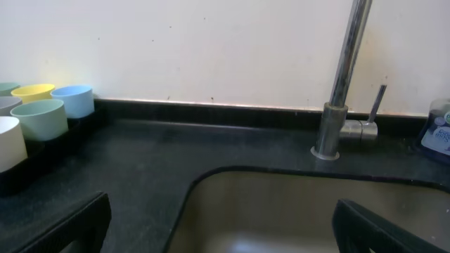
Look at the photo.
Left or right of the claw is the faucet? Reply in plain English. Answer: Easy: right.
In which lateral direction, left or right, does the white cup at (13, 150) sit relative to the gripper? Reply in plain English. Answer: From what I can see, left.
remaining TCP advance to the faucet in metres? Round it. Reply in plain English. Answer: 0.26m in the pointing direction.
